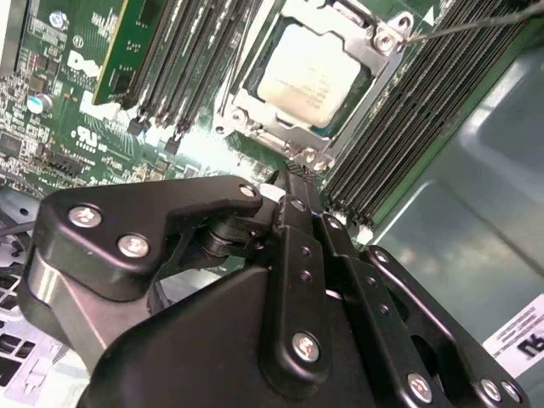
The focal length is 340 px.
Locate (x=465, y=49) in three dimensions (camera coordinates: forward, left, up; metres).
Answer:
(0.172, -0.100, 0.079)

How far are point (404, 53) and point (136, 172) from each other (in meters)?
0.164

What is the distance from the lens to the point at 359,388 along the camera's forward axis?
2.70 inches

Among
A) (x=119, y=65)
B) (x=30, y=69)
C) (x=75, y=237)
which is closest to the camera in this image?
(x=75, y=237)

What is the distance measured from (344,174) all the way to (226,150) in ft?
0.235

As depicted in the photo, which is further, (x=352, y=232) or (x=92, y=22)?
(x=352, y=232)

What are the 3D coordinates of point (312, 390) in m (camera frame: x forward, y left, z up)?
(0.059, -0.007, -0.033)

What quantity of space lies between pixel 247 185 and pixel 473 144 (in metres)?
0.137

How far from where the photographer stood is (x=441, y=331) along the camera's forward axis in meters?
0.095

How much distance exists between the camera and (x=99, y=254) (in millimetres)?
63

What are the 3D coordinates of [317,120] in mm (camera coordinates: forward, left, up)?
(182, -25, 44)

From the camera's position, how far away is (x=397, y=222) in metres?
0.211

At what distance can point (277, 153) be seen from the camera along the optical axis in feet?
0.651

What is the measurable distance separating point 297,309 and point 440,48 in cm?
16.5

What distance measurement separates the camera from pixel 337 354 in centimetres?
7.4

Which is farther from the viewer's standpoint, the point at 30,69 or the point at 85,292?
the point at 30,69

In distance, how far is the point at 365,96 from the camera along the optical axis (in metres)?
0.177

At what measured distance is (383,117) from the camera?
0.187 meters

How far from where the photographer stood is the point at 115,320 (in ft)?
0.209

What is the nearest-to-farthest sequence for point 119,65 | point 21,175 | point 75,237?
point 75,237 → point 119,65 → point 21,175

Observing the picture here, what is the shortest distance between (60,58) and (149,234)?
0.151 m

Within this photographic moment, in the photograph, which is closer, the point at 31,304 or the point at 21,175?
the point at 31,304
